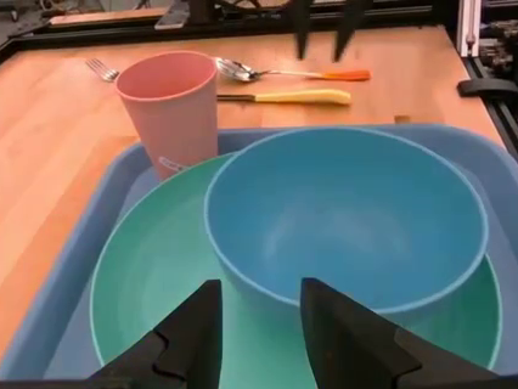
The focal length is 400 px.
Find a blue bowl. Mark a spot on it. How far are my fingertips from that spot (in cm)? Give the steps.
Where the fingertips would meet: at (257, 292), depth ≈ 11.0 cm
Blue bowl: at (341, 207), depth ≈ 27.0 cm
Ahead = object depth − fingertip depth = 27.0 − 11.0 = 16.0 cm
Right of the fingertips ≈ 7.2 cm
Down from the fingertips ≈ -3.0 cm
Distance = √(ahead² + right² + down²) = √(16.0² + 7.2² + (-3.0)²) = 17.8 cm
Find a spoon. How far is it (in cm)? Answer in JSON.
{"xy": [235, 71], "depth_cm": 50.5}
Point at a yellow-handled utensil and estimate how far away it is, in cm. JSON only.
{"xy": [308, 96], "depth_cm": 44.9}
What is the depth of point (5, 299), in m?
0.307
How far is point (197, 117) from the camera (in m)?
0.300
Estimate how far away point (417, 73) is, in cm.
47.2
